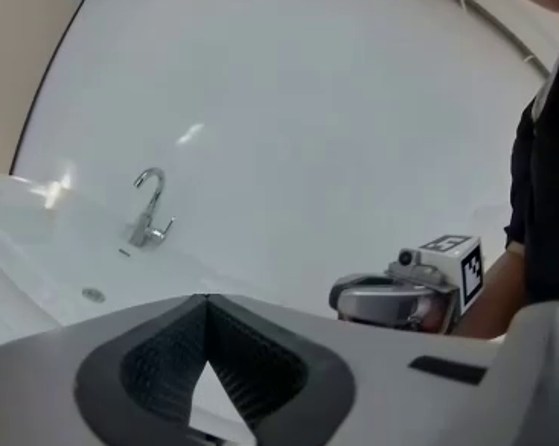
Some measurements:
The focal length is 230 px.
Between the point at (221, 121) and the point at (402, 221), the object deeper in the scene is the point at (402, 221).
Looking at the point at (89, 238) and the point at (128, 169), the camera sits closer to the point at (89, 238).
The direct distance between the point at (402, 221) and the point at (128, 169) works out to 104.4 centimeters.
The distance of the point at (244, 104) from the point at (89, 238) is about 72.0 centimeters.
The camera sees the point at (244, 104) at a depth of 77.2 centimeters.
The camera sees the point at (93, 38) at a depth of 62.4 centimeters.
